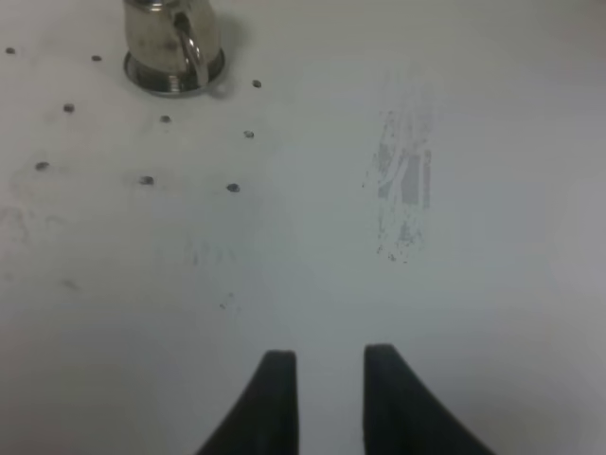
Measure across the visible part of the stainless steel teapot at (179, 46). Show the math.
Real size ≈ 8.0 cm
Endpoints: (128, 47), (219, 46)
Size in the image = sqrt((219 - 128)^2 + (47 - 46)^2) = 91 px
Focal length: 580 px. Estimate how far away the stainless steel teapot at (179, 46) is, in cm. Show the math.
Distance = focal length * real size / size in the image = 580 * 8.0 / 91 = 51.0 cm
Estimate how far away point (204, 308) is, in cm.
40.5
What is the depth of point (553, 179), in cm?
49.2
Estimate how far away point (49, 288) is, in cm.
40.8
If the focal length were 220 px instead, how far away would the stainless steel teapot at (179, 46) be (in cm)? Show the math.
Distance = focal length * real size / size in the image = 220 * 8.0 / 91 = 19.3 cm
